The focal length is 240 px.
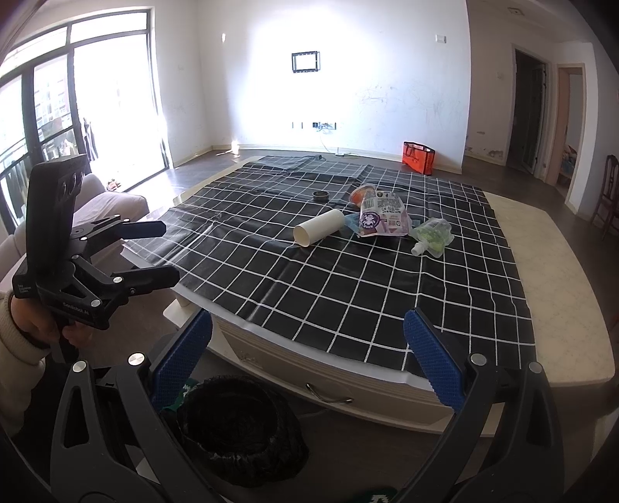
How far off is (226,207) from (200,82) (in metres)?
3.273

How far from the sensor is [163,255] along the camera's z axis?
0.449m

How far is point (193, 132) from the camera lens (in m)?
2.908

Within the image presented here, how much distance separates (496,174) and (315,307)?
3145 millimetres

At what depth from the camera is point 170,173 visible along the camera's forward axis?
2586mm

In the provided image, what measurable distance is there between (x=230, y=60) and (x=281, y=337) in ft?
11.066

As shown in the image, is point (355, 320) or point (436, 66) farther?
point (436, 66)

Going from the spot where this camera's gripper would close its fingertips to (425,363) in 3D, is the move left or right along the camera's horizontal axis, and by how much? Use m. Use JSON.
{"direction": "right", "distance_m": 0.050}

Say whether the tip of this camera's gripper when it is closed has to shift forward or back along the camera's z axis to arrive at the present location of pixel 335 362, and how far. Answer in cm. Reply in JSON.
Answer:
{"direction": "forward", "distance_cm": 13.4}

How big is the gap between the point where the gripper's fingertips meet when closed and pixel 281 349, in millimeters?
198

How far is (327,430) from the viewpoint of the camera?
50.6 cm

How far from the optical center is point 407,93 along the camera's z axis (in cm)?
186.2

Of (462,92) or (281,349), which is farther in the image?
(462,92)

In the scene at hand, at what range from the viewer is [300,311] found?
0.329m

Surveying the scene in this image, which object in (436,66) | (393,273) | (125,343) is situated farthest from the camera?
(436,66)

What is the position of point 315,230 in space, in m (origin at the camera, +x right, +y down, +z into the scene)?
(0.014, -0.026, 0.427)

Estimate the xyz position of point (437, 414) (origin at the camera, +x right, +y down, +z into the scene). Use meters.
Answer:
(0.266, 0.349, 0.338)

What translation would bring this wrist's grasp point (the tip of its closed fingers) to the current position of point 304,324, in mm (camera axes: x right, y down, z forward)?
(-5, 71, 182)

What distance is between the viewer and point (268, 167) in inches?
33.33

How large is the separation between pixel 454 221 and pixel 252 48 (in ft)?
9.971

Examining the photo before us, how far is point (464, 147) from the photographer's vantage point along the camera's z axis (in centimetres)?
189.3

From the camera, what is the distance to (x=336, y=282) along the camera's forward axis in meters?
0.371

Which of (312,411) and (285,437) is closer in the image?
(285,437)

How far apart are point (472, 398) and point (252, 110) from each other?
3.286 meters

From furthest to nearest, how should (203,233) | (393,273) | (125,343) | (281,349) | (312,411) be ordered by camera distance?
(125,343)
(312,411)
(203,233)
(393,273)
(281,349)

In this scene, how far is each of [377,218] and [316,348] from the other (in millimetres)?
268

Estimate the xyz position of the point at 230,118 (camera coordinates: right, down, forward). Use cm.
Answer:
(-108.3, -176.7, 289.1)
